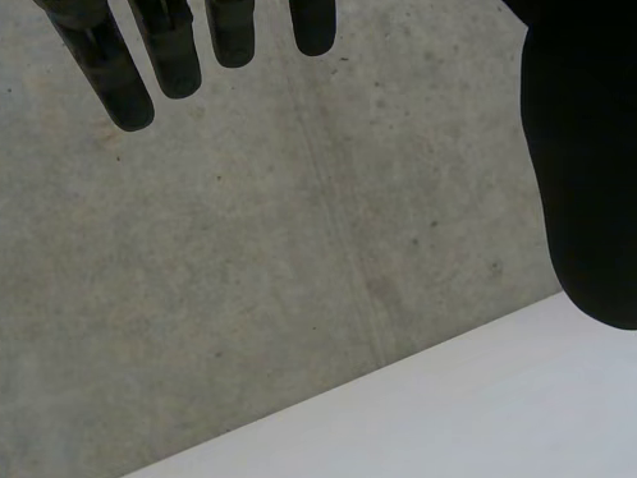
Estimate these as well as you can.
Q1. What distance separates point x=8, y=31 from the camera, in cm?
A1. 58.7 cm.

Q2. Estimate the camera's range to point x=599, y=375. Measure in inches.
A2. 18.9 in.

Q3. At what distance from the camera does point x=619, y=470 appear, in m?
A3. 0.344 m.

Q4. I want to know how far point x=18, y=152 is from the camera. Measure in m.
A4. 0.592 m.

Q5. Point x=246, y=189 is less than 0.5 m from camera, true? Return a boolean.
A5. False

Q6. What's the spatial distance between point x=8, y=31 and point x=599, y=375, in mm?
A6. 744 mm.

